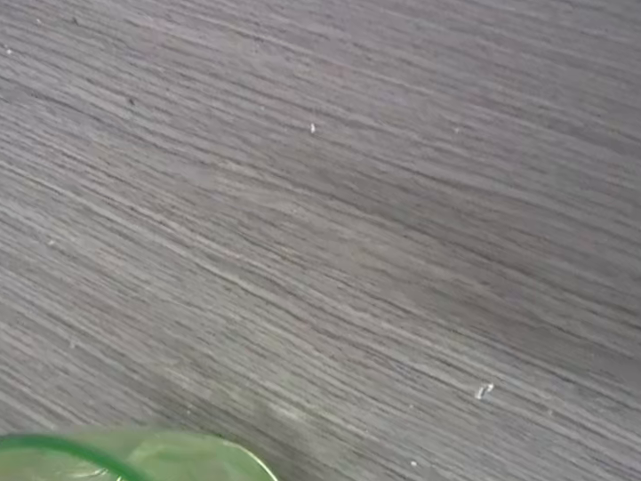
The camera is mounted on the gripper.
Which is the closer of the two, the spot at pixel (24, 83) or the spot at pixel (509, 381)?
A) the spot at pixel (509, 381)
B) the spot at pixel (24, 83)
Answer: A
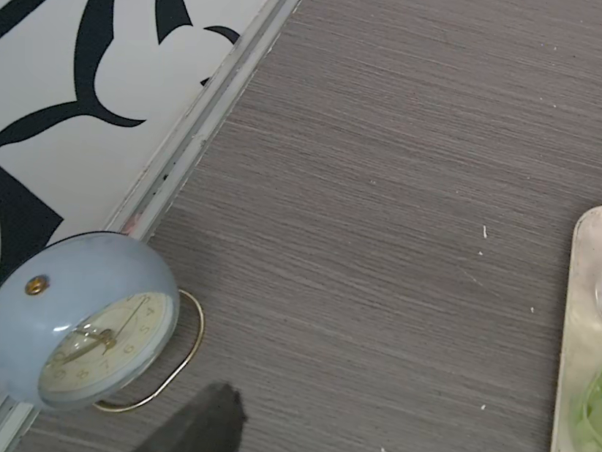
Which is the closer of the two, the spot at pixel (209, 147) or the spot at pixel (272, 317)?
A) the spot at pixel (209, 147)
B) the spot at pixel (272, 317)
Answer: B
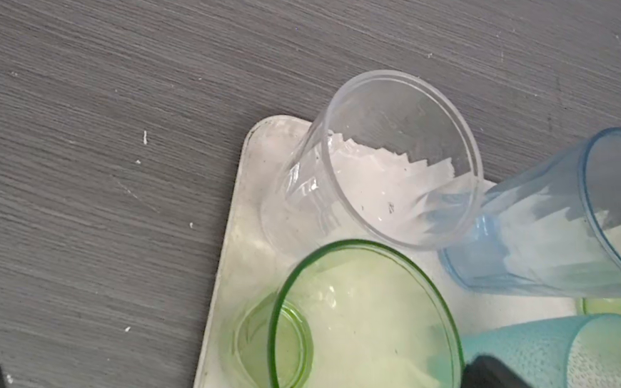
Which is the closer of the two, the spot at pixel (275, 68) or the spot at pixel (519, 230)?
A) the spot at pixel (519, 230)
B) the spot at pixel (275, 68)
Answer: A
